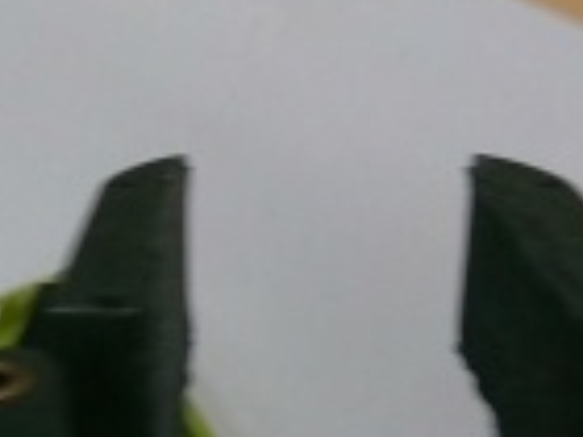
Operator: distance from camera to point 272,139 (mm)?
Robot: Approximately 304 mm
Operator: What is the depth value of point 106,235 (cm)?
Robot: Approximately 8.8 cm
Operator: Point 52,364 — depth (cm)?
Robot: Approximately 7.1 cm
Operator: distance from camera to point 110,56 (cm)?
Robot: Approximately 32.1 cm
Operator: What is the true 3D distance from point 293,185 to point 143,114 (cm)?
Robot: Approximately 5.8 cm
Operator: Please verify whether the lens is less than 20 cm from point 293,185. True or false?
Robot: False
